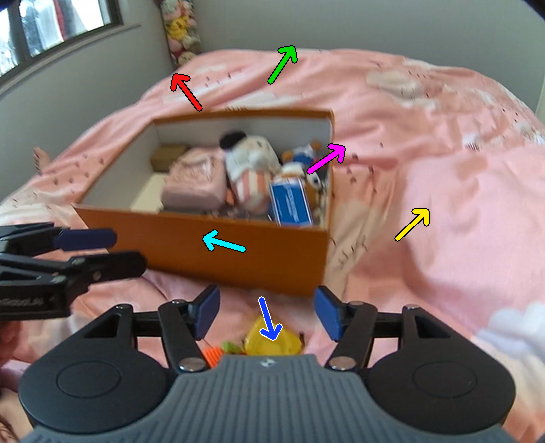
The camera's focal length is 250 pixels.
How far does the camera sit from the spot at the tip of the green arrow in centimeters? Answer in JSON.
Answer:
{"value_cm": 162.7}
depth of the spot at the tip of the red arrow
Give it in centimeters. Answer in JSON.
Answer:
{"value_cm": 81.1}
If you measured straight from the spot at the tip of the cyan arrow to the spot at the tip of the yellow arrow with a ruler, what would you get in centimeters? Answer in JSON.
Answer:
{"value_cm": 21.4}
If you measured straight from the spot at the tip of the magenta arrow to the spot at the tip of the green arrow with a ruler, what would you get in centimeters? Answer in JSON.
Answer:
{"value_cm": 177.0}
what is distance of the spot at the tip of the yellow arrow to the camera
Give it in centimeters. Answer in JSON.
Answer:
{"value_cm": 21.7}
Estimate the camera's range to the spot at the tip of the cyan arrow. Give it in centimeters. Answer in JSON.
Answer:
{"value_cm": 22.7}
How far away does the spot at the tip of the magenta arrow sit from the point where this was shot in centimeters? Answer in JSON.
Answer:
{"value_cm": 40.6}
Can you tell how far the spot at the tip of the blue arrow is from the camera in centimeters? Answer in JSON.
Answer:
{"value_cm": 24.3}
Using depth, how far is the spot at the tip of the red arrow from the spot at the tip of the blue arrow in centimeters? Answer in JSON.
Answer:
{"value_cm": 97.2}
